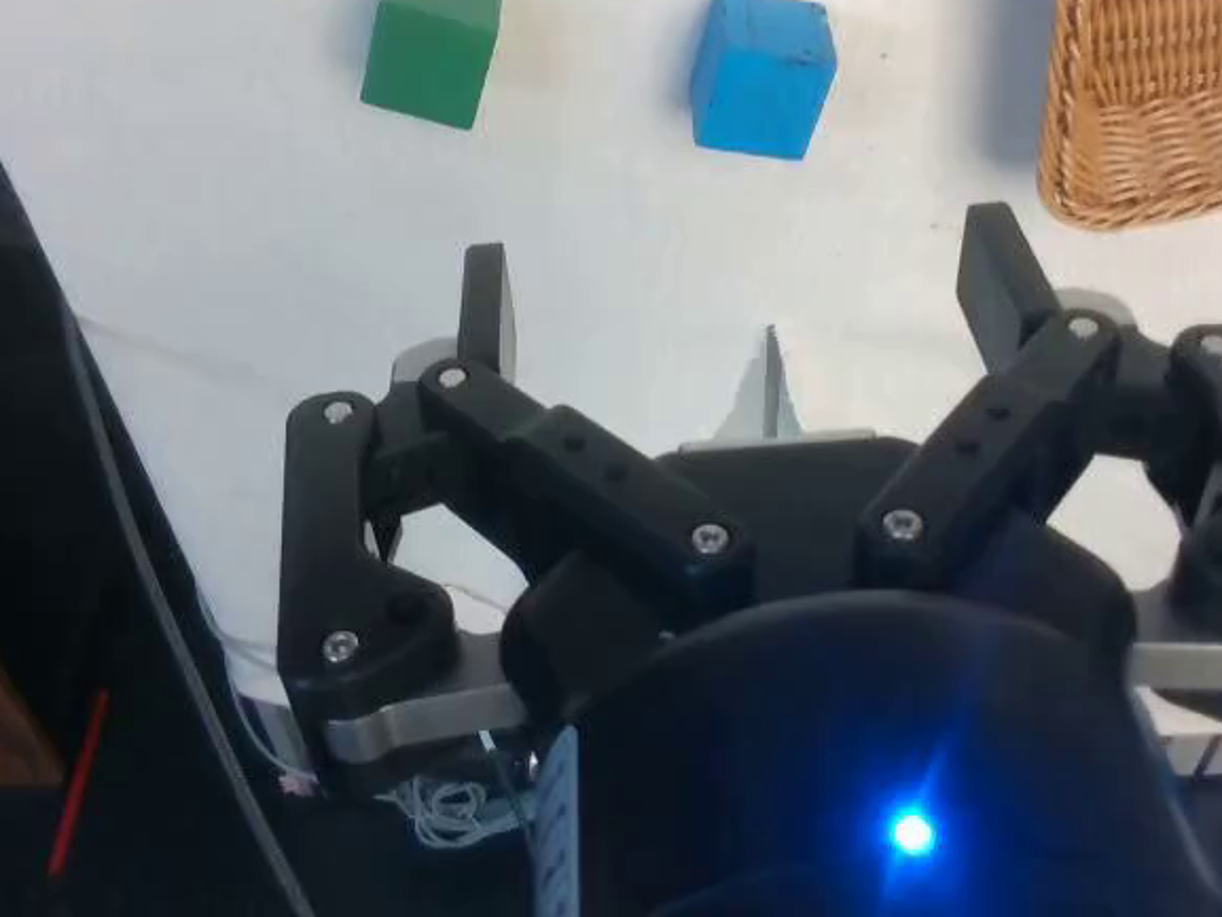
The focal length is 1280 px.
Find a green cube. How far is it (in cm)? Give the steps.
Pixel: (430, 39)
Endpoints: (372, 21), (491, 52)
Size in pixels = √((491 - 372)² + (52 - 21)²) = 123 px
Actual size ≈ 4.9 cm
Depth = focal length × actual size / size in pixels = 1280 × 4.9 / 123 = 51.0 cm
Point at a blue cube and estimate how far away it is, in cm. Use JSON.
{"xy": [763, 73], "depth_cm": 53.5}
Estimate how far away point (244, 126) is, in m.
0.62
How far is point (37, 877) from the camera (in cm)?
148.9
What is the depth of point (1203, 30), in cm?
55.7
